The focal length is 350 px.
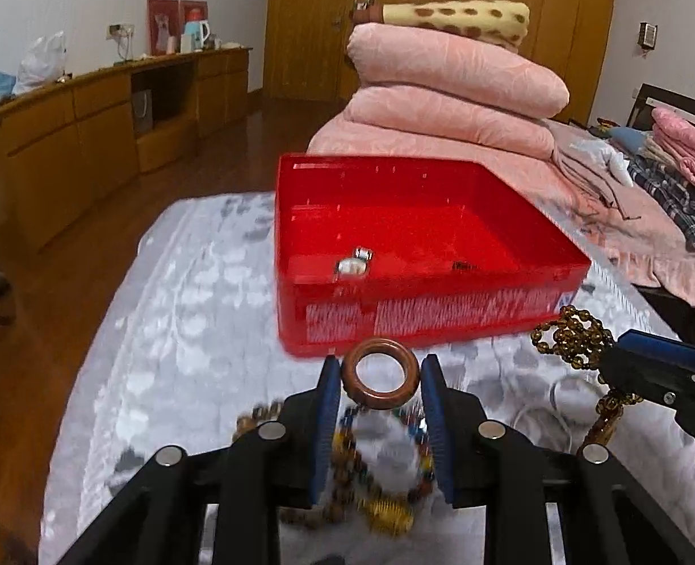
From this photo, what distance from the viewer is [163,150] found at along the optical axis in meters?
1.628

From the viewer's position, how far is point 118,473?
0.485 ft

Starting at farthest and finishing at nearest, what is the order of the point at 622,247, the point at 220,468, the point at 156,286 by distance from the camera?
the point at 622,247
the point at 156,286
the point at 220,468

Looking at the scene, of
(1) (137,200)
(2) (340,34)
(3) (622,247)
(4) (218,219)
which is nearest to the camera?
(4) (218,219)

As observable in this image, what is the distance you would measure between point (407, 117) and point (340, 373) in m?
0.912

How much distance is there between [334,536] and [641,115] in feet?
9.828

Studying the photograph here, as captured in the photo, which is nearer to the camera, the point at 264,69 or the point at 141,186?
the point at 141,186

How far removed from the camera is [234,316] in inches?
10.20

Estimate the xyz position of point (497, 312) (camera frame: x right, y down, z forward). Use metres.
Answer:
(0.109, 0.023, 0.238)

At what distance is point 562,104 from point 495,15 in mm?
326

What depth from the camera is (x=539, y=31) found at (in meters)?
2.237

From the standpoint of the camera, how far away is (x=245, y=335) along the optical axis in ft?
0.807

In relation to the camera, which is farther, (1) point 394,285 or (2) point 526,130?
(2) point 526,130

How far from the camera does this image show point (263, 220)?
14.86 inches

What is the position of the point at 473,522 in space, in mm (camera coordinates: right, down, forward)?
(64, 130, 146)

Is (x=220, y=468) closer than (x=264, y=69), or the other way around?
(x=220, y=468)

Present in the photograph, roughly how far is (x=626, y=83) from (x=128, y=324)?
3495 mm

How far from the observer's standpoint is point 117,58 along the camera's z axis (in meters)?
1.430

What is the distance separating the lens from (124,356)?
0.706 feet

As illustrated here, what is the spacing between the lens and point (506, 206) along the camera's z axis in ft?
1.171

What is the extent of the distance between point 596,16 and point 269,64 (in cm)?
353.8

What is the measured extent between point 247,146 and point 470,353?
6.987ft

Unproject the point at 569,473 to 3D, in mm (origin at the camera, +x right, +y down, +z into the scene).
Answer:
(48, 43, 57)
